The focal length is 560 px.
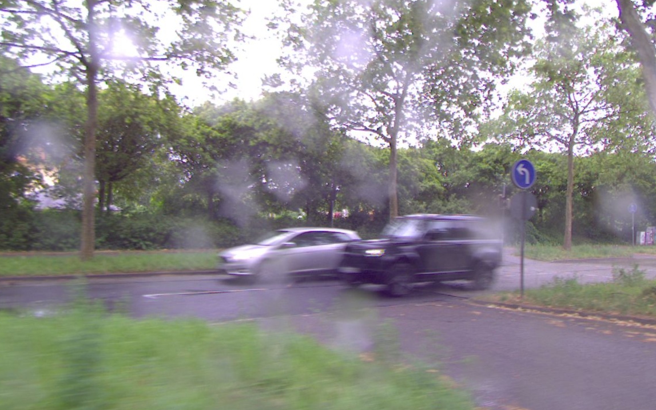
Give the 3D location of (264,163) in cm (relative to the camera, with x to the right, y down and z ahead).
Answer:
(-277, -174, 2472)

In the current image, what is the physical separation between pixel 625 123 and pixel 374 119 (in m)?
18.9

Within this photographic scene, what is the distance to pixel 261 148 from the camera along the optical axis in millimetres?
24746

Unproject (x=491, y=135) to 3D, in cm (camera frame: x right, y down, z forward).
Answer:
(951, -384, 3302)

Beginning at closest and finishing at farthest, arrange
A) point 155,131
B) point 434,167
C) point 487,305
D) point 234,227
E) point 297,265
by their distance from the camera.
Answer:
point 487,305 → point 297,265 → point 155,131 → point 234,227 → point 434,167

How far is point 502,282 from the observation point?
13.0 metres

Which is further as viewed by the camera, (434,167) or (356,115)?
(434,167)

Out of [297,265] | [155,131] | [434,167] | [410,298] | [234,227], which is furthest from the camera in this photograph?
[434,167]

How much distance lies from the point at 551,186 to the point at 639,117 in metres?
9.72

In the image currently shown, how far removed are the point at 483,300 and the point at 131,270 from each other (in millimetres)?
9822

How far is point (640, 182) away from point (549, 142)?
1297 centimetres

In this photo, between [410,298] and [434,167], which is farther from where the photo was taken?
[434,167]

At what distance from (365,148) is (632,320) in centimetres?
2084

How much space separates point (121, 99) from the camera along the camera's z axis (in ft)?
70.0

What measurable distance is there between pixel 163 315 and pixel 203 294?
5.12 metres

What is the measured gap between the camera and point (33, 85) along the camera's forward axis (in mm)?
21473

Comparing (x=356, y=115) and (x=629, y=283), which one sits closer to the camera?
(x=629, y=283)

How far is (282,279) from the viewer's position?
1482 cm

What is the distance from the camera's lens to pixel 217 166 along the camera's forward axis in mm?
25453

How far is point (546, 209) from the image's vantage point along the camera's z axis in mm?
45696

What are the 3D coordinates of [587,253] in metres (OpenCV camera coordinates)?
(13.02, 2.36, 28.24)

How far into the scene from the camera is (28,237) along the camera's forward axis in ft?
68.7

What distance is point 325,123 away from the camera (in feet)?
80.7
